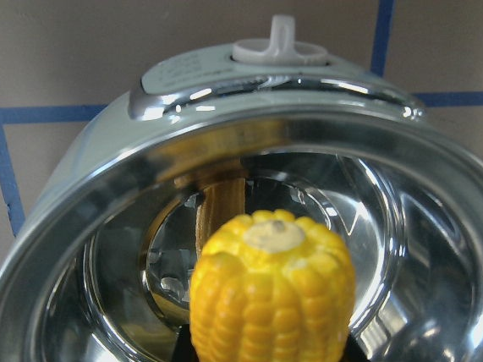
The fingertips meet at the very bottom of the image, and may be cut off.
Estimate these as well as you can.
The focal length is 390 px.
<question>How far is the corn from where the picture was taken? Answer in a sentence.</question>
<answer>It's about 11.5 centimetres away.</answer>
